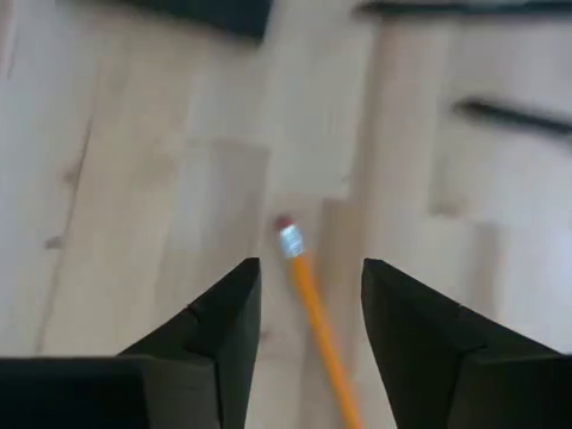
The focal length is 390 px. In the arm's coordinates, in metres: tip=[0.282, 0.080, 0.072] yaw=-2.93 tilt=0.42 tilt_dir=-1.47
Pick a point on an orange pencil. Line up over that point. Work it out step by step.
Orange pencil: pixel (312, 311)
Where the gripper would land: (294, 258)
Gap right in the picture ≈ 0.010 m
Gap up in the picture ≈ -0.027 m
Picture right, in the arm's axes = (cos(yaw), sin(yaw)) = (cos(-2.93), sin(-2.93)) = (-0.978, -0.210)
Picture up, in the arm's axes = (-sin(yaw), cos(yaw)) = (0.210, -0.978)
Move = gap right × picture right + gap up × picture up = 0.010 × (-0.978, -0.210) + (-0.027) × (0.210, -0.978) = (-0.015, 0.024) m
New position = tip + move = (0.282, 0.080) + (-0.015, 0.024) = (0.267, 0.104) m
Length of the move = √((-0.015)² + 0.024²) = 0.028 m
Lined up to begin with (within 0.02 m)? 0.028 ≥ 0.02, so no
